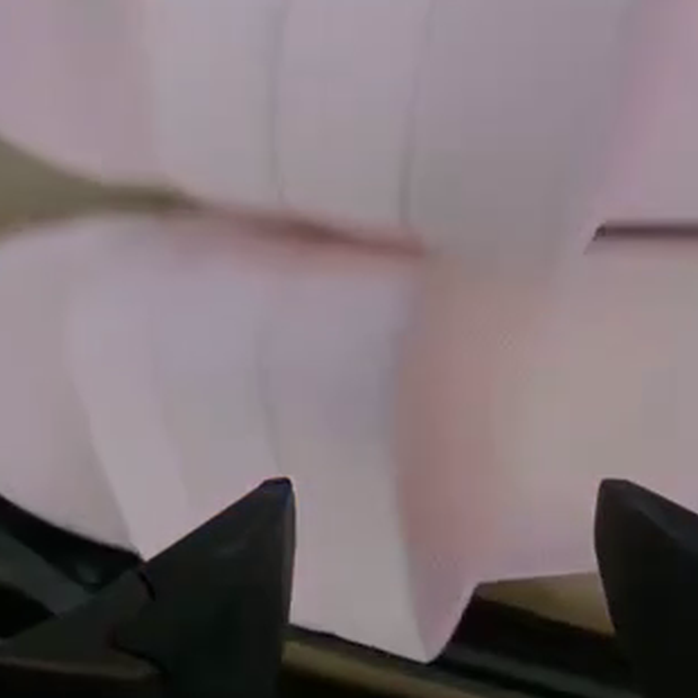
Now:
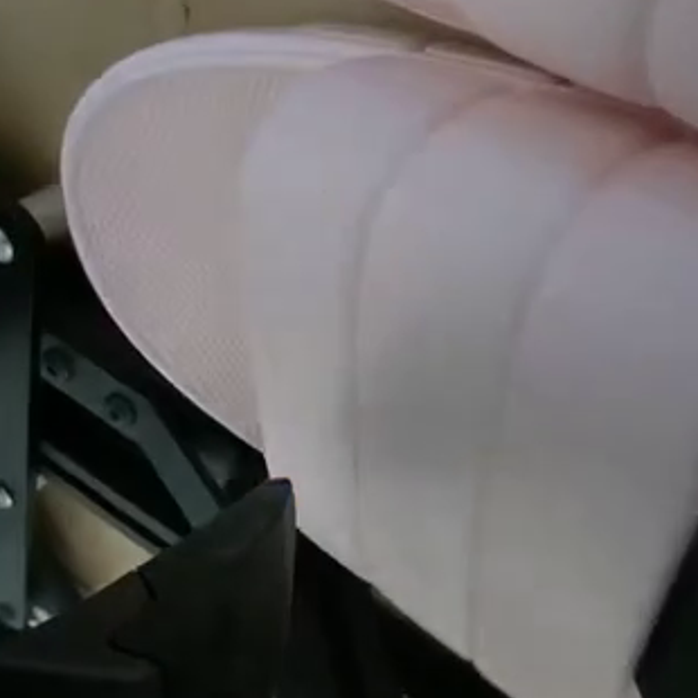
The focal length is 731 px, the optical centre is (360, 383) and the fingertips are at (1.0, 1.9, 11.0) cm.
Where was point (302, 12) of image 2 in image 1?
[61, 202]
